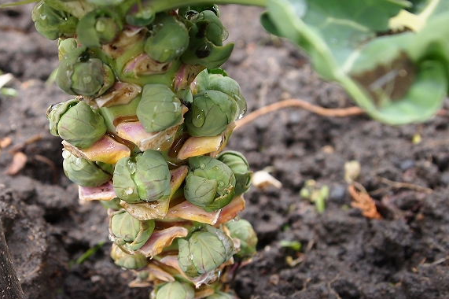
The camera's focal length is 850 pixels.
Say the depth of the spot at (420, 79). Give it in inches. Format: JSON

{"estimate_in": 13.5}

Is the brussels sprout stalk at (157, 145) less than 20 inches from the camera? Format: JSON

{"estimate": true}

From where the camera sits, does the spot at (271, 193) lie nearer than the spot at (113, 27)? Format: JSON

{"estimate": false}

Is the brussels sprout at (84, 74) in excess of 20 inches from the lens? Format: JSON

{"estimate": false}

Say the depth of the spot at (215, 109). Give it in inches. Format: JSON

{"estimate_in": 16.1}

